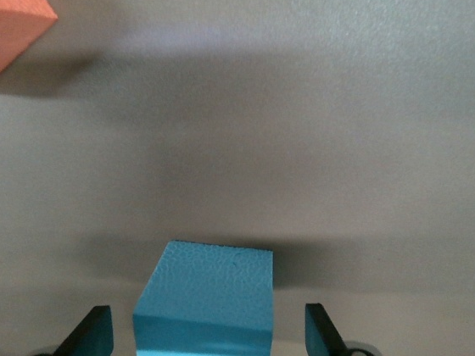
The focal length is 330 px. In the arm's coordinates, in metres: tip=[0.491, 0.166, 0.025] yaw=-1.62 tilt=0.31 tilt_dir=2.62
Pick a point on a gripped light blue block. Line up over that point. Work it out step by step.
Gripped light blue block: at (203, 312)
Where the gripper would land: (209, 308)
Error right in the image ≈ 0.001 m
Error up in the image ≈ 0.015 m
Image right, in the arm's axes = (cos(yaw), sin(yaw)) = (cos(-1.62), sin(-1.62)) = (-0.049, -0.999)
Image up, in the arm's axes = (-sin(yaw), cos(yaw)) = (0.999, -0.049)
Move = error right · image right + error up · image up = 0.001 · (-0.049, -0.999) + 0.015 · (0.999, -0.049) = (0.015, -0.002) m
Goal = tip + move = (0.491, 0.166) + (0.015, -0.002) = (0.506, 0.164) m
Length of the move = √(0.015² + (-0.002)²) = 0.015 m
Lined up already (within 0.02 m)? 0.015 < 0.02, so yes
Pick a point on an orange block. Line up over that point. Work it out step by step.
Orange block: at (2, 17)
Where the gripper would land: (209, 308)
Error right in the image ≈ -0.077 m
Error up in the image ≈ 0.131 m
Image right, in the arm's axes = (cos(yaw), sin(yaw)) = (cos(-1.62), sin(-1.62)) = (-0.049, -0.999)
Image up, in the arm's axes = (-sin(yaw), cos(yaw)) = (0.999, -0.049)
Move = error right · image right + error up · image up = -0.077 · (-0.049, -0.999) + 0.131 · (0.999, -0.049) = (0.135, 0.071) m
Goal = tip + move = (0.491, 0.166) + (0.135, 0.071) = (0.626, 0.237) m
Length of the move = √(0.135² + 0.071²) = 0.153 m
Lined up already (within 0.02 m)? 0.153 ≥ 0.02, so no
